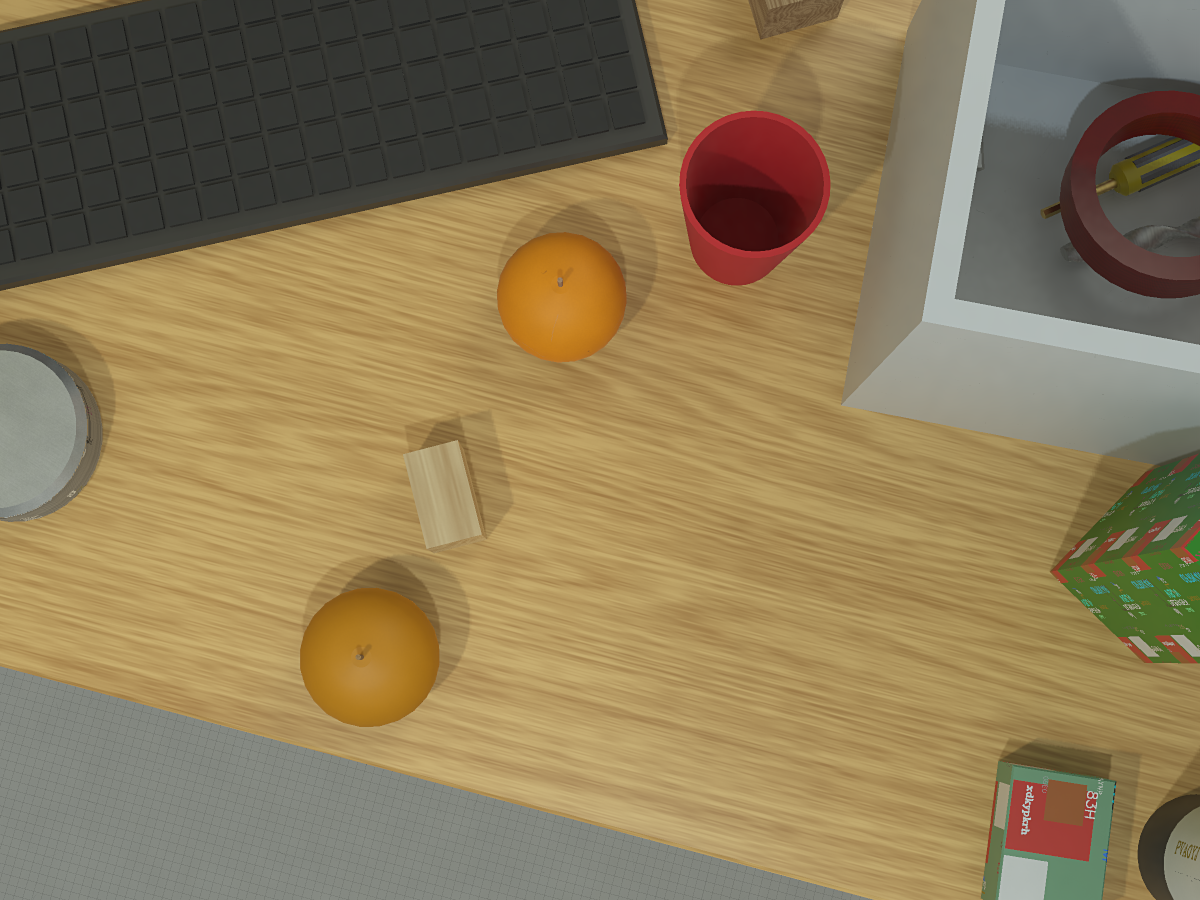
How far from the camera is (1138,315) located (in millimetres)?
872

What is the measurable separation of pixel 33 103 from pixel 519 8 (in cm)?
25.0

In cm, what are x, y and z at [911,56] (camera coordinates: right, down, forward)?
(15.3, -19.4, 85.1)

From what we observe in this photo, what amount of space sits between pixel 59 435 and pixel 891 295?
0.400 meters

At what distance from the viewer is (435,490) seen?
2.714ft

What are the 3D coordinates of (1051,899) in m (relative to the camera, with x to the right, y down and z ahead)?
(0.212, 0.211, 0.810)

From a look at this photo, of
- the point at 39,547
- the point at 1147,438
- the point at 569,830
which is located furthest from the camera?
the point at 569,830

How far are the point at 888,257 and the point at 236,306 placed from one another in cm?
32.8

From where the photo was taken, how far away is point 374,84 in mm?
872

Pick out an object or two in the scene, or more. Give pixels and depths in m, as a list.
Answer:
- screwdriver (1145, 169): 0.863 m

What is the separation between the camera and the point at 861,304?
33.98 inches

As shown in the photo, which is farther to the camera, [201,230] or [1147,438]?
[201,230]

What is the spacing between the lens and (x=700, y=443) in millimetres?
867

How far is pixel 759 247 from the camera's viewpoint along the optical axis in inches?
34.46

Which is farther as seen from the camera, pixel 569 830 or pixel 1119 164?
pixel 569 830

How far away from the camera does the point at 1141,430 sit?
783 mm

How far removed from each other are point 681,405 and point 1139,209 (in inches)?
10.00

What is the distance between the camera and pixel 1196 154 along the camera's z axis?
0.864m
